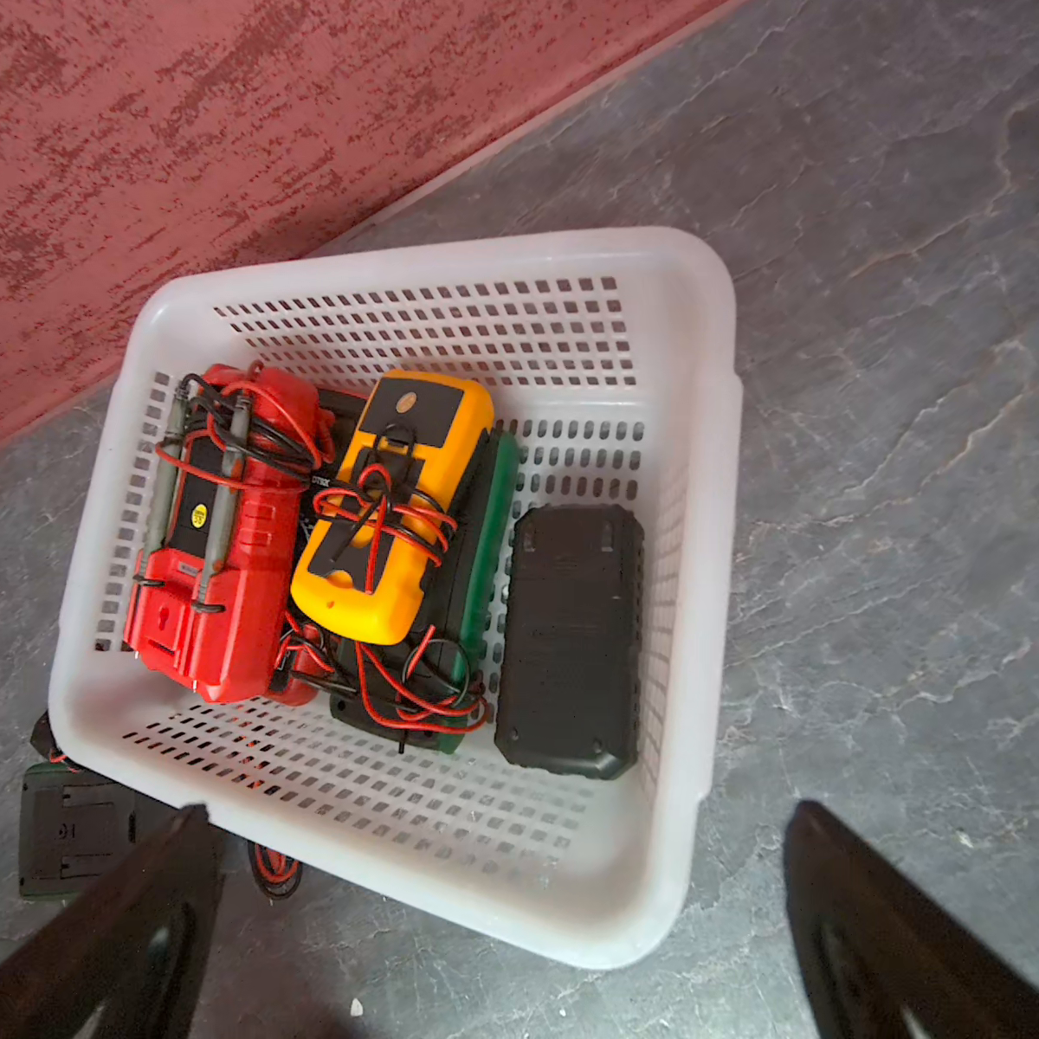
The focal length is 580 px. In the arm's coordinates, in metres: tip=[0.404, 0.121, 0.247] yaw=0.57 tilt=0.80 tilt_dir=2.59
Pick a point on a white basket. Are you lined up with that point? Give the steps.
White basket: pixel (584, 322)
Going straight down, the gripper lands at: (648, 740)
Error right in the picture ≈ -0.024 m
Error up in the picture ≈ 0.179 m
Picture right, in the arm's axes = (cos(yaw), sin(yaw)) = (cos(0.57), sin(0.57)) = (0.842, 0.540)
Picture up, in the arm's axes = (-sin(yaw), cos(yaw)) = (-0.540, 0.842)
Move = error right * picture right + error up * picture up = -0.024 * (0.842, 0.540) + 0.179 * (-0.540, 0.842) = (-0.117, 0.138) m
Target = tip + move = (0.404, 0.121) + (-0.117, 0.138) = (0.287, 0.259) m
Length of the move = sqrt((-0.117)^2 + 0.138^2) = 0.181 m
Lined up (within 0.02 m)? 0.181 >= 0.02, so no
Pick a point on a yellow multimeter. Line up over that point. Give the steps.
Yellow multimeter: pixel (429, 416)
Going straight down, the gripper lands at: (648, 740)
Error right in the picture ≈ -0.108 m
Error up in the picture ≈ 0.144 m
Picture right, in the arm's axes = (cos(yaw), sin(yaw)) = (cos(0.57), sin(0.57)) = (0.842, 0.540)
Picture up, in the arm's axes = (-sin(yaw), cos(yaw)) = (-0.540, 0.842)
Move = error right * picture right + error up * picture up = -0.108 * (0.842, 0.540) + 0.144 * (-0.540, 0.842) = (-0.169, 0.063) m
Target = tip + move = (0.404, 0.121) + (-0.169, 0.063) = (0.235, 0.184) m
Length of the move = sqrt((-0.169)^2 + 0.063^2) = 0.180 m
Lined up before moving (within 0.02 m)? 0.180 >= 0.02, so no
